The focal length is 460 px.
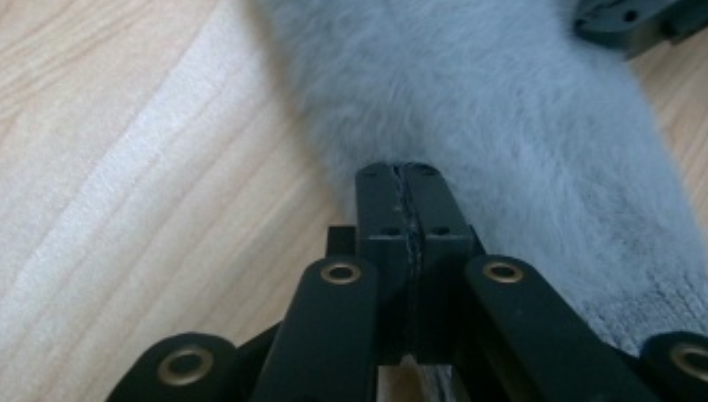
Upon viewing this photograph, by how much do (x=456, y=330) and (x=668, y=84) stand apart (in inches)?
5.17

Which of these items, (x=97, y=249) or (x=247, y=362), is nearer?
(x=247, y=362)

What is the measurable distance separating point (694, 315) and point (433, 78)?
0.283 feet

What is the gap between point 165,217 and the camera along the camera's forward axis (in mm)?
114

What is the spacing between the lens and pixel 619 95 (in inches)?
4.93

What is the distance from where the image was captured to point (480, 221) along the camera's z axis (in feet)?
0.350

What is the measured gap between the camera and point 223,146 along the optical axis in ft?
0.397

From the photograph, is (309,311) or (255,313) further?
(255,313)

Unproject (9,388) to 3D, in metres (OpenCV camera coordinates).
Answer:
(-0.073, 0.040, 0.099)

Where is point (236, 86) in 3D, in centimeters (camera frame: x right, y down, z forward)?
(-3.2, -3.1, 12.6)

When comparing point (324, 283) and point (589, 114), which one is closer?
point (324, 283)

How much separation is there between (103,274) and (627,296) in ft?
0.399

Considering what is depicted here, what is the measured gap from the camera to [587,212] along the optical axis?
0.365 feet

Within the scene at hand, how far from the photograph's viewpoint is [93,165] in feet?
0.374

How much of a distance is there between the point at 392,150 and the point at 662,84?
0.351 feet

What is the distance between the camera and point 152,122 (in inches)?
4.70

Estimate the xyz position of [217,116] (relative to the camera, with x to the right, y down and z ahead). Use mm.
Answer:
(-36, -22, 123)

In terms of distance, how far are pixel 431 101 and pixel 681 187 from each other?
88 mm

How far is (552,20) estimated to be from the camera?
0.128 m

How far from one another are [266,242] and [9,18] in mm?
88

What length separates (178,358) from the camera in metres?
0.060
